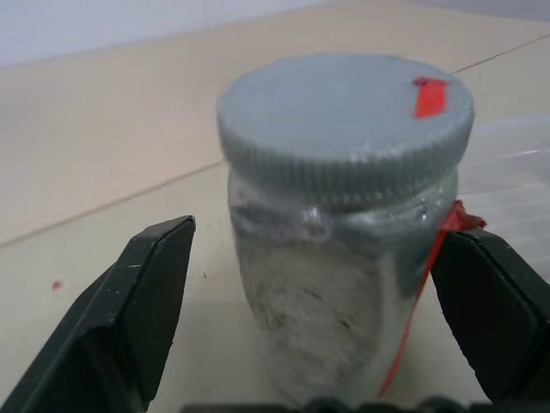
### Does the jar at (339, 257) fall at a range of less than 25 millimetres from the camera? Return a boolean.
False

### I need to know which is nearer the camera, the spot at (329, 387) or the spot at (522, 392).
The spot at (522, 392).

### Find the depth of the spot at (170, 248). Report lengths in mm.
Around 80 millimetres.

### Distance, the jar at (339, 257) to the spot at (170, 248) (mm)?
Around 40 millimetres.

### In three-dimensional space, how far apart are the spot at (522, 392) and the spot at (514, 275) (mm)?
Around 21 millimetres.

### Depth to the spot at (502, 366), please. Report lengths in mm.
Around 67 millimetres.

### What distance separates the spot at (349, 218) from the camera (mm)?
Around 57 millimetres.

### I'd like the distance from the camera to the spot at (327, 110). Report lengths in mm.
Around 63 millimetres.

